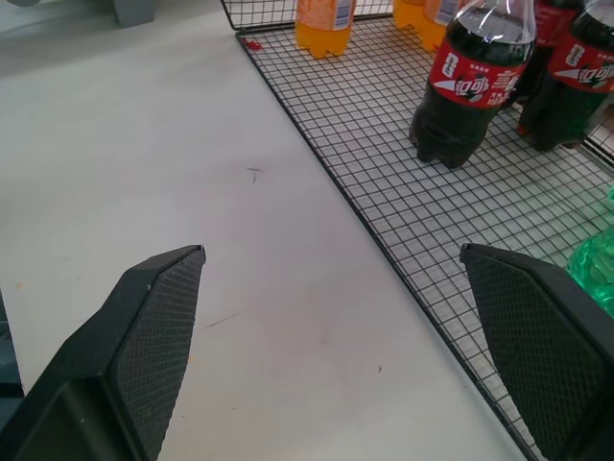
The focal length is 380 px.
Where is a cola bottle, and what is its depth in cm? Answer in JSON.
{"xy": [467, 81], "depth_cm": 26.6}
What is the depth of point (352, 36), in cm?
46.2
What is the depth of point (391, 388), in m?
0.21
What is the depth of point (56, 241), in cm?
24.4
